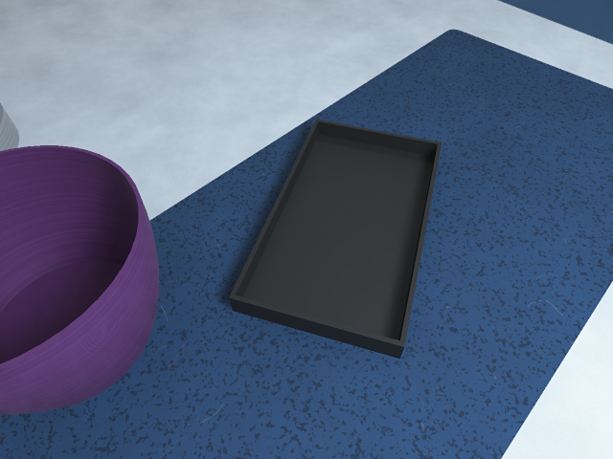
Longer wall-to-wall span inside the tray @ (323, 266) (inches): 7
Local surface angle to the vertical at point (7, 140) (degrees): 0
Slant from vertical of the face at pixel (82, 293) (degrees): 90
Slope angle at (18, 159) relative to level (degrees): 89
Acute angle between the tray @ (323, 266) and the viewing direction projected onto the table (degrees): 18
